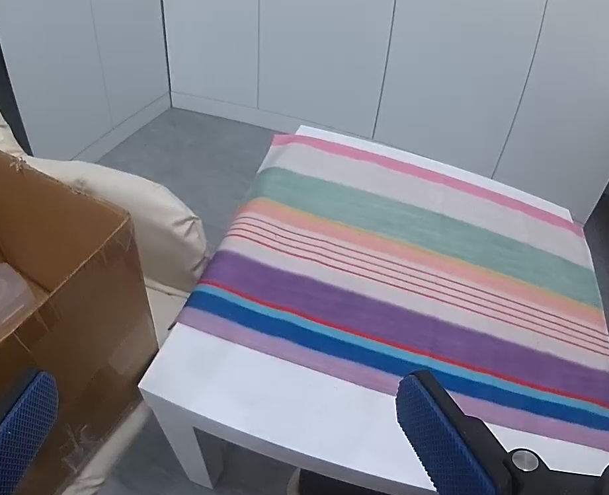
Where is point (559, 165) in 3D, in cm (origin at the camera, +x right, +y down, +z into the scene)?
(92.0, -28.4, 121.3)

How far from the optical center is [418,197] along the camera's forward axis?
0.60 m

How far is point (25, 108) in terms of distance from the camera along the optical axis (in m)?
0.94

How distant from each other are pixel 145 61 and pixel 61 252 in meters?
1.34

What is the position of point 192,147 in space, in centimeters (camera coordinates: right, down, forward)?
(-41.1, -37.7, 144.5)

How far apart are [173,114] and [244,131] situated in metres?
0.34

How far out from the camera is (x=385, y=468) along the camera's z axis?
0.32 meters

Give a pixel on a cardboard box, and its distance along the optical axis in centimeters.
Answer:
[90,286], 23.7 centimeters

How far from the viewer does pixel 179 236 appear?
1.449 feet

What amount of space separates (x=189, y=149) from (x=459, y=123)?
0.98 m

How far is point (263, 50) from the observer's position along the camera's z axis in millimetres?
1363

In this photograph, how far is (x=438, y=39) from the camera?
1125 millimetres

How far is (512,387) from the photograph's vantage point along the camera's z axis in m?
0.39

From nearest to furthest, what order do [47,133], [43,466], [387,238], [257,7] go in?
[43,466]
[387,238]
[47,133]
[257,7]

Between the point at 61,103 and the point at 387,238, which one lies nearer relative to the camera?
the point at 387,238

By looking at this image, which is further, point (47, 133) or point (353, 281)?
point (47, 133)

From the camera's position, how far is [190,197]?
1246mm

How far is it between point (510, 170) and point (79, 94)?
1.51 metres
